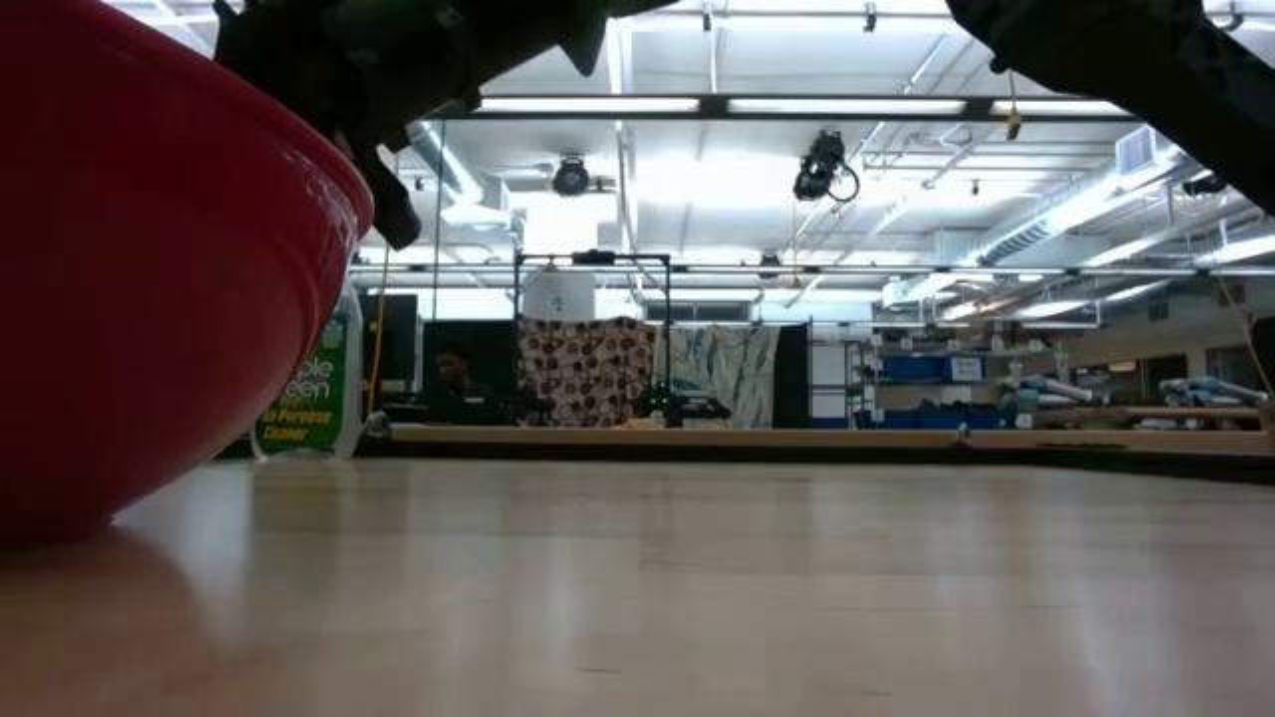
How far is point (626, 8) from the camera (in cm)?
35.7
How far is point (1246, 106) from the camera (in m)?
0.339
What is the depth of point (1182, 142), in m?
0.372
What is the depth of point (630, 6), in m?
0.357
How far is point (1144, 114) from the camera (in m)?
0.372
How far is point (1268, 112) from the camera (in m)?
0.340
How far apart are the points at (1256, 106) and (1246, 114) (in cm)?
0.7
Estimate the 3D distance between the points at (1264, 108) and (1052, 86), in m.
0.098
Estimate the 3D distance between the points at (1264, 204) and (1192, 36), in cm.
11.2
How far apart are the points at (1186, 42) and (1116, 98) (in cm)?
4.0
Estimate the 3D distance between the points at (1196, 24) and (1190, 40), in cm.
0.9
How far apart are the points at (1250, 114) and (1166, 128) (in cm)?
3.7
